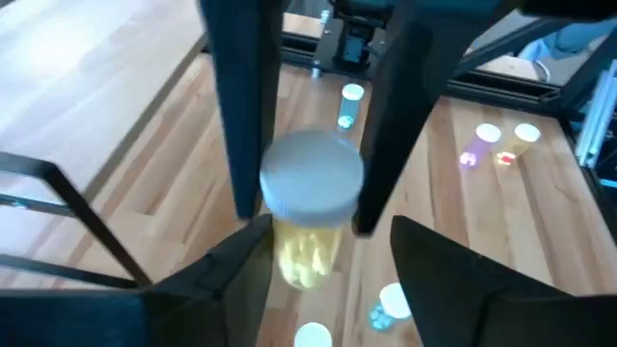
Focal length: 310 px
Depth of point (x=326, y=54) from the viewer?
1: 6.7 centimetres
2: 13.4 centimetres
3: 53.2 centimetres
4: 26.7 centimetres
3
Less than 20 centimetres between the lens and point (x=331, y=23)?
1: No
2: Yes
1
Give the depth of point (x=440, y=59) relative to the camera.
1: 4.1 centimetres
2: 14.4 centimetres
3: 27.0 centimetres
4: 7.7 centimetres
4
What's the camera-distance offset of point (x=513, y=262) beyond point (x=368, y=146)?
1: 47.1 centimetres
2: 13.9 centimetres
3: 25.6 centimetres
3
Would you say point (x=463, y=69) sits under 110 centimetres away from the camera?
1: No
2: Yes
2
